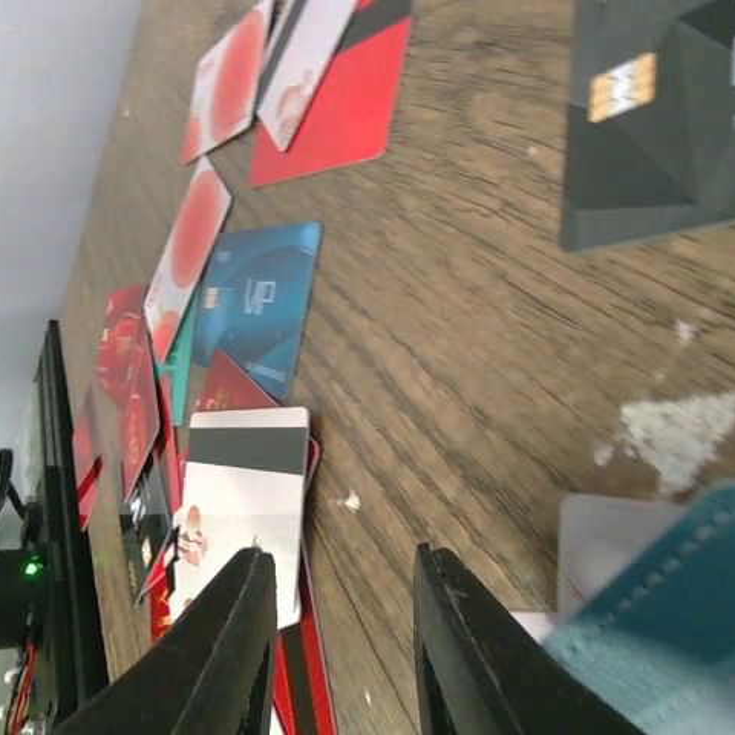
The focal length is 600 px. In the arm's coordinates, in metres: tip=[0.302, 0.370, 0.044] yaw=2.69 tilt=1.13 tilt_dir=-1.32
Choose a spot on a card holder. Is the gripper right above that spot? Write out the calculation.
Card holder: pixel (702, 642)
Going straight down, the gripper lands at: (472, 581)
Error right in the picture ≈ 0.046 m
Error up in the picture ≈ -0.005 m
Picture right, in the arm's axes = (cos(yaw), sin(yaw)) = (cos(2.69), sin(2.69)) = (-0.900, 0.436)
Picture up, in the arm's axes = (-sin(yaw), cos(yaw)) = (-0.436, -0.900)
Move = error right * picture right + error up * picture up = 0.046 * (-0.900, 0.436) + (-0.005) * (-0.436, -0.900) = (-0.039, 0.025) m
New position = tip + move = (0.302, 0.370) + (-0.039, 0.025) = (0.263, 0.395) m
Distance to move = sqrt((-0.039)^2 + 0.025^2) = 0.046 m
Lined up (within 0.02 m)? 0.046 >= 0.02, so no
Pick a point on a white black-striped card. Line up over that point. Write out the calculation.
White black-striped card: pixel (247, 466)
Going straight down, the gripper lands at: (472, 581)
Error right in the picture ≈ -0.085 m
Error up in the picture ≈ 0.032 m
Picture right, in the arm's axes = (cos(yaw), sin(yaw)) = (cos(2.69), sin(2.69)) = (-0.900, 0.436)
Picture up, in the arm's axes = (-sin(yaw), cos(yaw)) = (-0.436, -0.900)
Move = error right * picture right + error up * picture up = -0.085 * (-0.900, 0.436) + 0.032 * (-0.436, -0.900) = (0.063, -0.066) m
New position = tip + move = (0.302, 0.370) + (0.063, -0.066) = (0.365, 0.304) m
Distance to move = sqrt(0.063^2 + (-0.066)^2) = 0.091 m
Lined up already (within 0.02 m)? 0.091 >= 0.02, so no
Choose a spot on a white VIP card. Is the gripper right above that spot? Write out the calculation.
White VIP card: pixel (311, 31)
Going straight down, the gripper lands at: (472, 581)
Error right in the picture ≈ -0.048 m
Error up in the picture ≈ 0.172 m
Picture right, in the arm's axes = (cos(yaw), sin(yaw)) = (cos(2.69), sin(2.69)) = (-0.900, 0.436)
Picture up, in the arm's axes = (-sin(yaw), cos(yaw)) = (-0.436, -0.900)
Move = error right * picture right + error up * picture up = -0.048 * (-0.900, 0.436) + 0.172 * (-0.436, -0.900) = (-0.032, -0.176) m
New position = tip + move = (0.302, 0.370) + (-0.032, -0.176) = (0.270, 0.194) m
Distance to move = sqrt((-0.032)^2 + (-0.176)^2) = 0.179 m
Lined up (within 0.02 m)? 0.179 >= 0.02, so no
